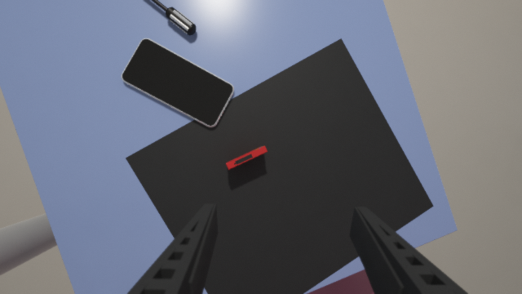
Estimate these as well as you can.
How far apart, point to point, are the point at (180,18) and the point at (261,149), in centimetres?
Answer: 22.7 cm.
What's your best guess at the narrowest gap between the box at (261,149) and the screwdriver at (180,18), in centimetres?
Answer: 19.8 cm.
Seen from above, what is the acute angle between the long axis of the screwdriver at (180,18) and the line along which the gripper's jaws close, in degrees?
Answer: 36°.
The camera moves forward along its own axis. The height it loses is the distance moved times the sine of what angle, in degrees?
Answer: 84°.
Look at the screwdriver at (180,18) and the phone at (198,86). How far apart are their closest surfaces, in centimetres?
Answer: 3.3 cm.
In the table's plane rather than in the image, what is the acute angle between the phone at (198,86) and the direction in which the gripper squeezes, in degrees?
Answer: 27°.
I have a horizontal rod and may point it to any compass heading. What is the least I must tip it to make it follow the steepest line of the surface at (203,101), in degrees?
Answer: 0°.
